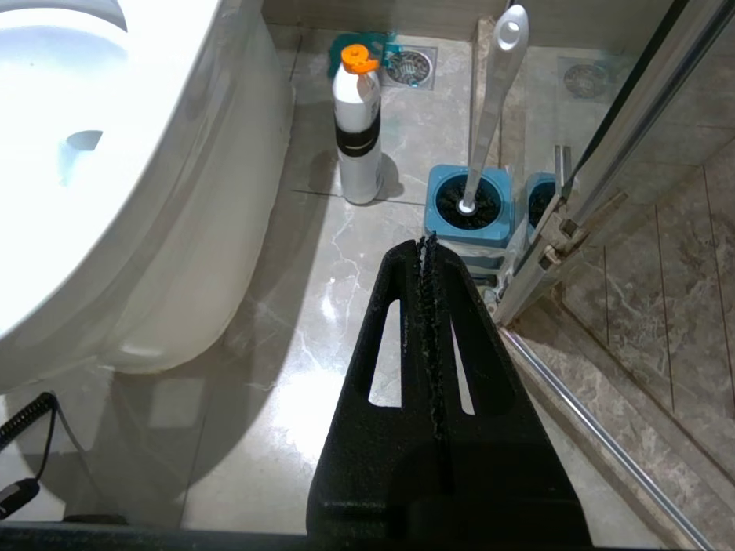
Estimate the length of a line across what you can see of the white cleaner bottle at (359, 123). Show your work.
True size ≈ 5.9 cm
Endpoints: (336, 124), (380, 123)
Size in the image = sqrt((380 - 336)^2 + (124 - 123)^2) = 44 px
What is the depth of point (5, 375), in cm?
37.0
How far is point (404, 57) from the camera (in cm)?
91.5
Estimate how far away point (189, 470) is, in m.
0.658
